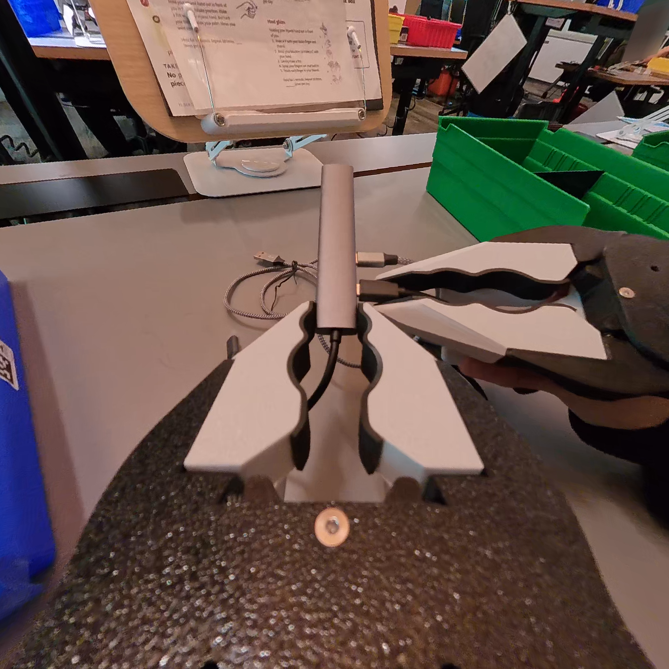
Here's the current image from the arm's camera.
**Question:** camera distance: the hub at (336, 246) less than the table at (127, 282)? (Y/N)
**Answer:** Y

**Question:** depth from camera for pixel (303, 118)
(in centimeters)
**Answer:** Approximately 33.9 cm

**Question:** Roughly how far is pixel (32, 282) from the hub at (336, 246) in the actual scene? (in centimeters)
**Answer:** Approximately 31.0 cm

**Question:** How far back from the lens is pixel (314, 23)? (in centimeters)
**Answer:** Approximately 33.0 cm

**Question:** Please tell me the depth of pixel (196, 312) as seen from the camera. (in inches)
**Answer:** Approximately 10.4 in

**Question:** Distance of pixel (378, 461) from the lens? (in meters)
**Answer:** Approximately 0.072 m

